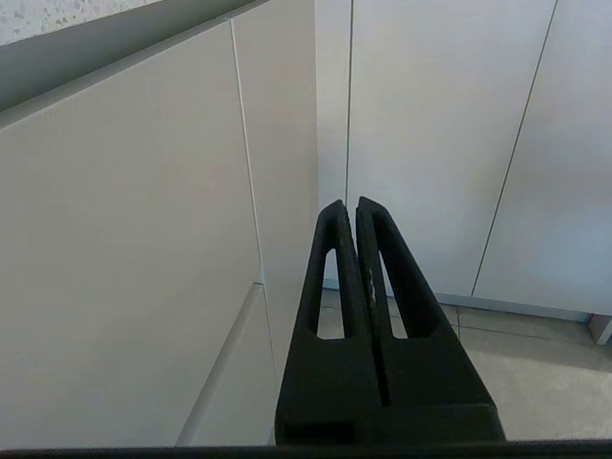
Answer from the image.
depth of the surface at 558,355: 969mm
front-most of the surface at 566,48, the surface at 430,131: the surface at 566,48
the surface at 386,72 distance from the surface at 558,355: 777mm
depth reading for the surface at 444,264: 969mm
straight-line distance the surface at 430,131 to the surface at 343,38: 239mm
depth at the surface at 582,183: 780mm
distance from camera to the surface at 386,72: 751mm
